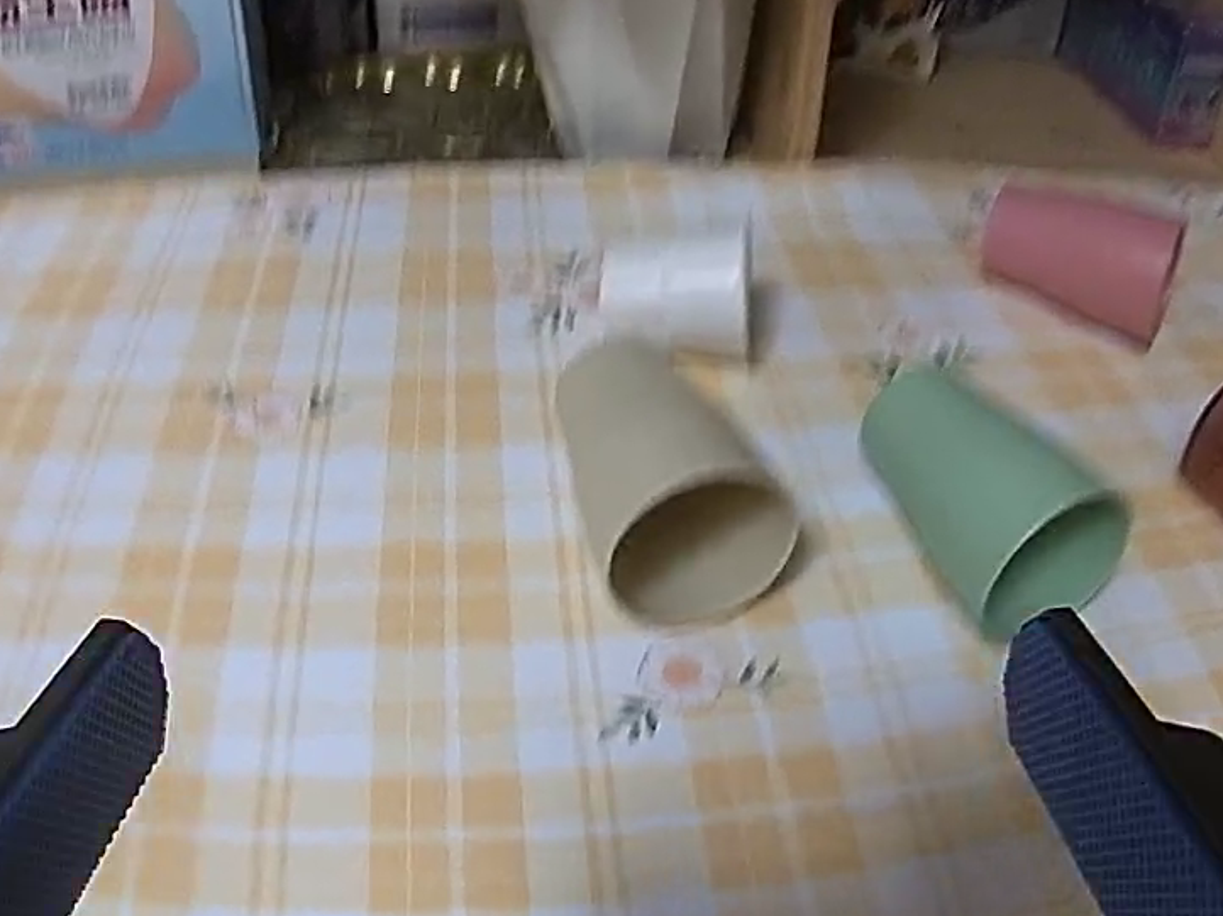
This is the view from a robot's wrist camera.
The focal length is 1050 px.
gripper aperture needed for the beige cup at pixel x=693, y=530? No need to be exact. Don't use digits.

sixty-three millimetres

What is the maximum extent of the beige cup at pixel x=693, y=530? No need to be exact. Don't use digits.

one hundred fifteen millimetres

How far away does the green cup at pixel x=1013, y=524 sit from the point where this was shot? No need to be exact. Don't use digits.

three hundred twenty-eight millimetres

